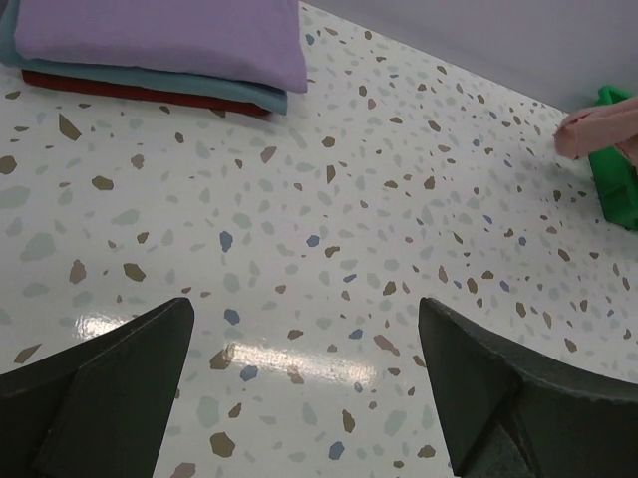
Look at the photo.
1. Measure the surface at 234,54 to the surface at 547,402, straight line.
39.1 cm
2. the depth at the surface at 568,279?
51.5 cm
3. What's the camera's distance to the surface at 524,275?
48.9 cm
4. i need the depth for the surface at 234,54
37.1 cm
